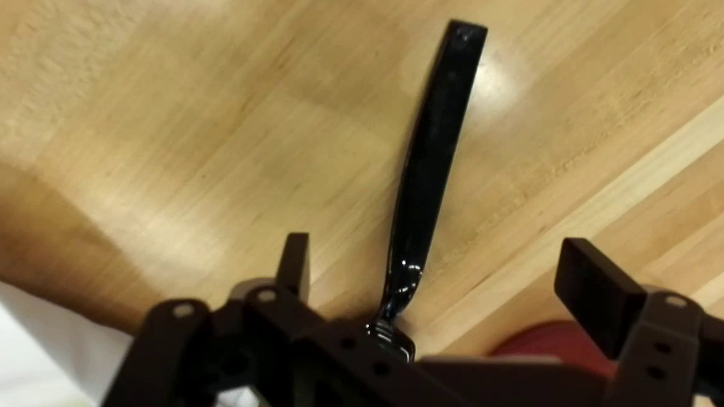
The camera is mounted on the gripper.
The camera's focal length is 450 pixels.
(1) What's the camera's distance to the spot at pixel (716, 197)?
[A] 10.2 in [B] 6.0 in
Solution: A
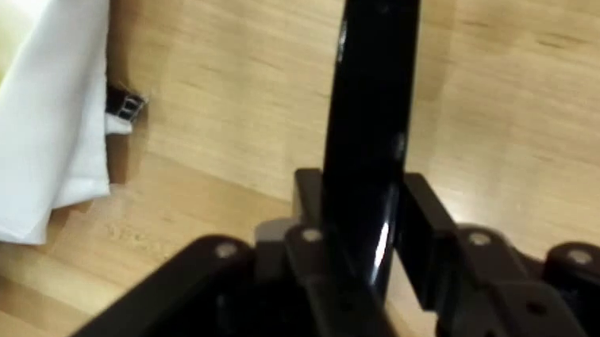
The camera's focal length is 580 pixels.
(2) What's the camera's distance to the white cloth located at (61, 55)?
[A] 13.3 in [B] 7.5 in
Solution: B
